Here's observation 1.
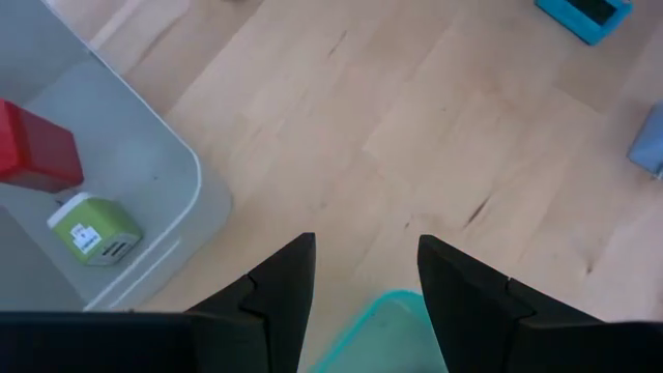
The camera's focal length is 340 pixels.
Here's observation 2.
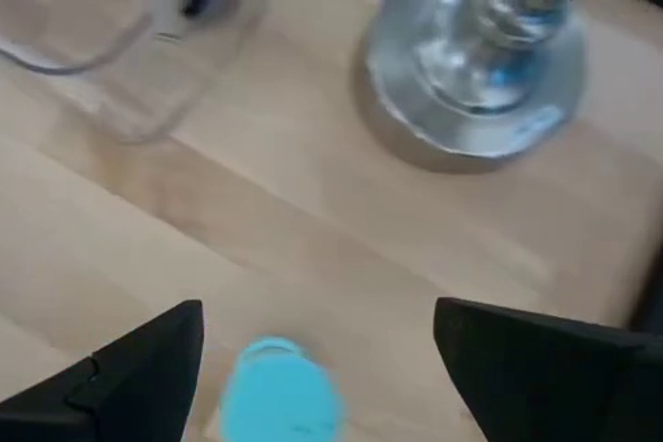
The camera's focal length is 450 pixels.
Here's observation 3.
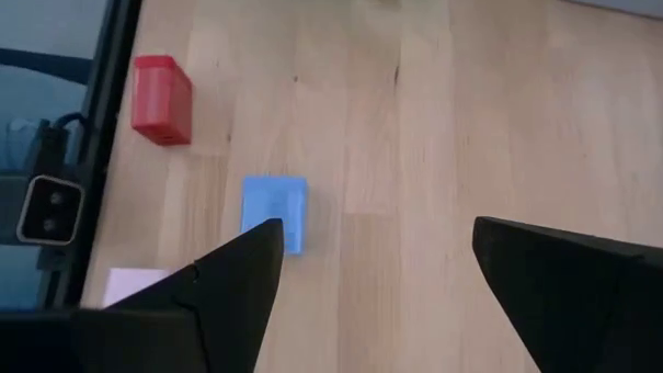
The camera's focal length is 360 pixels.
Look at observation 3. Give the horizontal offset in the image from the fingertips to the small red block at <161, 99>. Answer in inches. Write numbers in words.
Left: six inches.
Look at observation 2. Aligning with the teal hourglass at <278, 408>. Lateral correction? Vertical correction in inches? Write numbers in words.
Left: zero inches / down: two inches.
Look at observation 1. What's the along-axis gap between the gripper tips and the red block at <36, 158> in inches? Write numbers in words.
Four inches.
